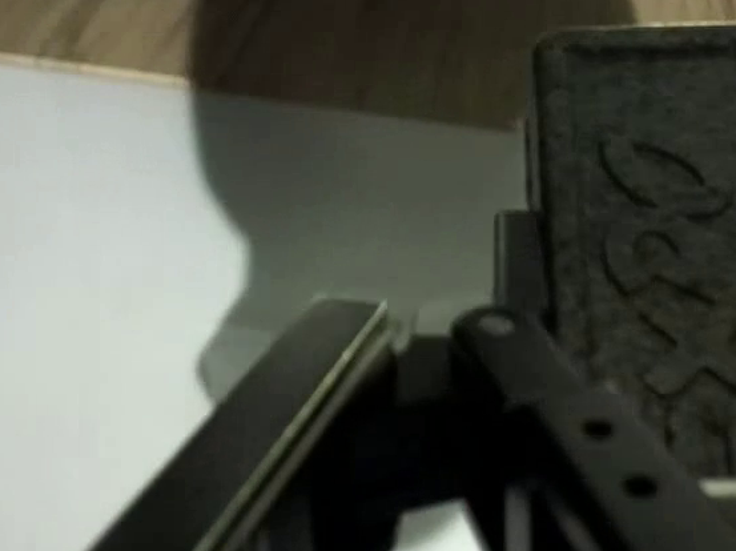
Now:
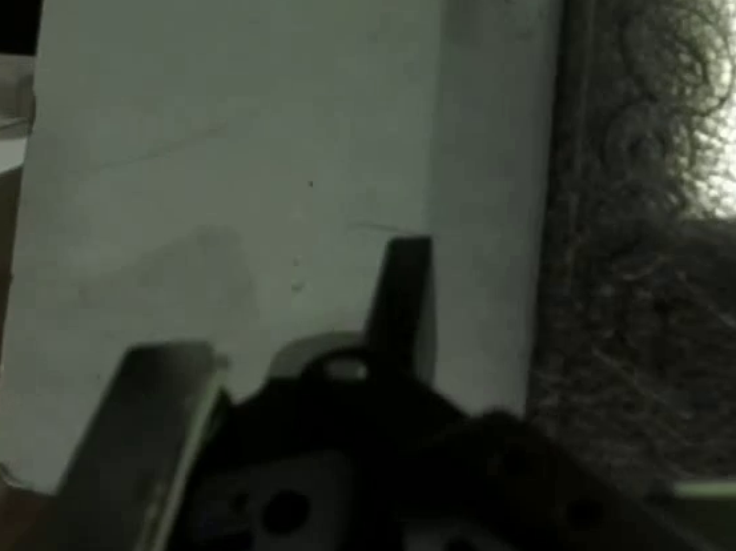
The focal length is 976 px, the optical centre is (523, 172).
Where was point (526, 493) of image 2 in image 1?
on the gripper
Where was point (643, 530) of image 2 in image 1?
on the gripper
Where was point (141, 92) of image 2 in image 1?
out of view
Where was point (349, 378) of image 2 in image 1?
on the gripper
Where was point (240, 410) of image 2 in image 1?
on the gripper
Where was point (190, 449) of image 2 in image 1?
on the gripper
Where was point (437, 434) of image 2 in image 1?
on the gripper
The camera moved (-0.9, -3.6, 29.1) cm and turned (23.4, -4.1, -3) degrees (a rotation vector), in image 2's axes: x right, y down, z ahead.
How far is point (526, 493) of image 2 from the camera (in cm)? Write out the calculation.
Match in image 1: it moves with the camera, so can't triangulate
Depth by eye ≈ 8.6 cm
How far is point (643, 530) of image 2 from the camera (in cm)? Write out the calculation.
Match in image 1: it moves with the camera, so can't triangulate
Depth by eye ≈ 8.0 cm
